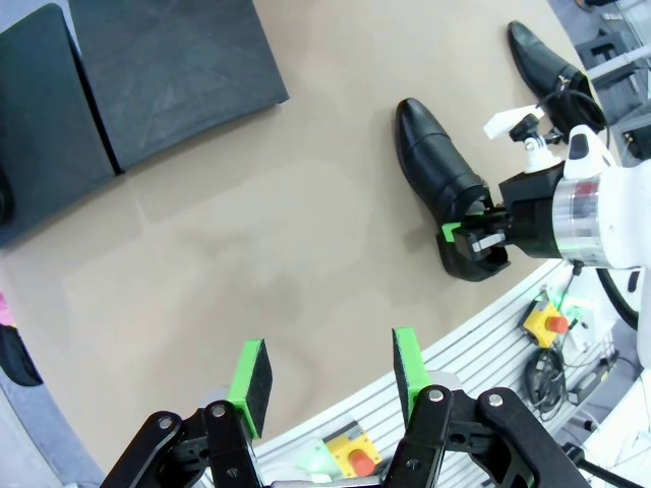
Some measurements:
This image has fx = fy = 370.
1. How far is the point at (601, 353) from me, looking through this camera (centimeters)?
81.0 centimeters
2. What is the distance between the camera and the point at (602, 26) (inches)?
80.1 inches
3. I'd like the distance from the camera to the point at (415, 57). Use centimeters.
52.7 centimeters
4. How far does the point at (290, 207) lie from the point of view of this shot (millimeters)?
473 millimeters
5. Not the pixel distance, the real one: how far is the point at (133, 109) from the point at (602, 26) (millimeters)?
3482 millimeters
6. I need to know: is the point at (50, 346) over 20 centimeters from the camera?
yes
